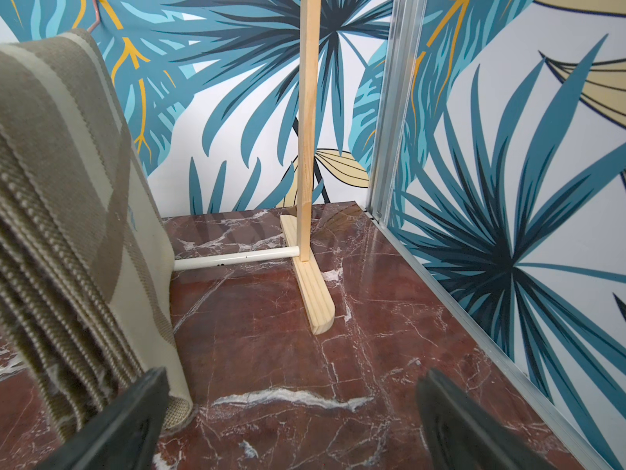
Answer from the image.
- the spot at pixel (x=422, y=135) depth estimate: 426mm
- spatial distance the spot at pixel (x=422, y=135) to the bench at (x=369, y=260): 205mm
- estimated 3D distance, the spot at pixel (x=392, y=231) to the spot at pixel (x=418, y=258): 88mm
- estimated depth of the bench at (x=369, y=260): 381mm
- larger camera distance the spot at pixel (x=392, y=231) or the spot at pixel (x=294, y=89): the spot at pixel (x=392, y=231)
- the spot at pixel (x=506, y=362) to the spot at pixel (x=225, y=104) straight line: 496mm
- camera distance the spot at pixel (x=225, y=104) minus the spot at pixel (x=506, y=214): 109mm
